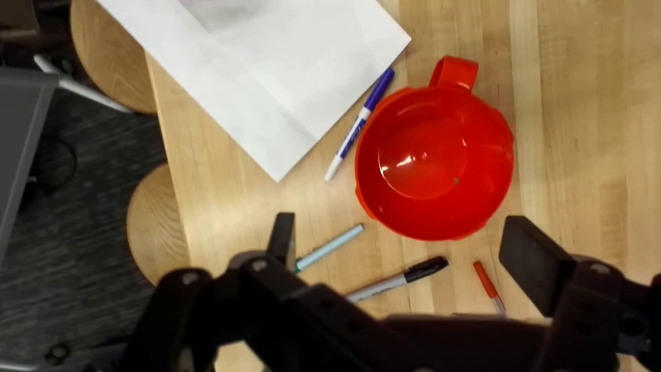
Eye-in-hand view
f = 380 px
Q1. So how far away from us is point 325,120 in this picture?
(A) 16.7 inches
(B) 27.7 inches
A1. A

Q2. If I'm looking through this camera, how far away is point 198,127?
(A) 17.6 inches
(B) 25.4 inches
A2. A

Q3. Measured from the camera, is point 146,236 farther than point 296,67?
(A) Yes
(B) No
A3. A

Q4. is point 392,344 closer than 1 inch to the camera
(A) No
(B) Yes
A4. A

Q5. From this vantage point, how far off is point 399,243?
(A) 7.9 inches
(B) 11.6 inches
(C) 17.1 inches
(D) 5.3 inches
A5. C

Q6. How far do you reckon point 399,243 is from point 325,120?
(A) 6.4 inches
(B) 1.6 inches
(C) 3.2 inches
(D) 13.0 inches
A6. A

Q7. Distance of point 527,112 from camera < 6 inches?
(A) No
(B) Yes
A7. A

